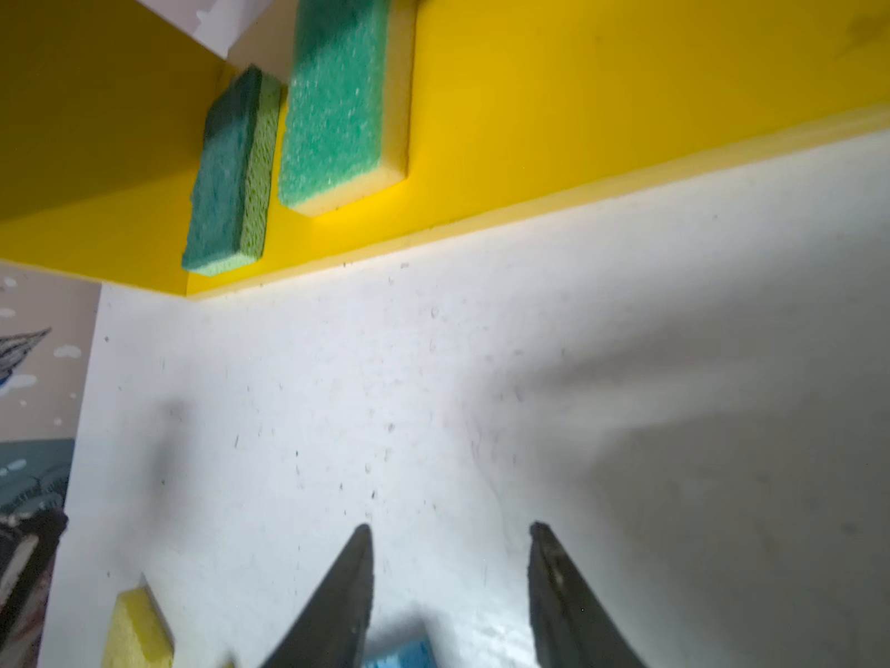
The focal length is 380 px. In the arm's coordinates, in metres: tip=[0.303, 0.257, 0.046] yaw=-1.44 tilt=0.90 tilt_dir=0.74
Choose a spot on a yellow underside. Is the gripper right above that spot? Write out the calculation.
Yellow underside: at (574, 103)
Spot straight below the gripper: (517, 517)
Offset right in the image ≈ 0.033 m
Offset up in the image ≈ 0.121 m
Image right, in the arm's axes = (cos(yaw), sin(yaw)) = (cos(-1.44), sin(-1.44)) = (0.130, -0.991)
Image up, in the arm's axes = (-sin(yaw), cos(yaw)) = (0.991, 0.130)
Move = offset right * image right + offset up * image up = 0.033 * (0.130, -0.991) + 0.121 * (0.991, 0.130) = (0.124, -0.017) m
Goal = tip + move = (0.303, 0.257) + (0.124, -0.017) = (0.427, 0.240) m
Length of the move = sqrt(0.124^2 + (-0.017)^2) = 0.125 m
Lined up (within 0.02 m)? 0.125 >= 0.02, so no
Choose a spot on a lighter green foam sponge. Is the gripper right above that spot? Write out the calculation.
Lighter green foam sponge: at (233, 184)
Spot straight below the gripper: (517, 517)
Offset right in the image ≈ -0.161 m
Offset up in the image ≈ 0.157 m
Image right, in the arm's axes = (cos(yaw), sin(yaw)) = (cos(-1.44), sin(-1.44)) = (0.130, -0.991)
Image up, in the arm's axes = (-sin(yaw), cos(yaw)) = (0.991, 0.130)
Move = offset right * image right + offset up * image up = -0.161 * (0.130, -0.991) + 0.157 * (0.991, 0.130) = (0.135, 0.180) m
Goal = tip + move = (0.303, 0.257) + (0.135, 0.180) = (0.438, 0.437) m
Length of the move = sqrt(0.135^2 + 0.180^2) = 0.225 m
Lined up (within 0.02 m)? 0.225 >= 0.02, so no
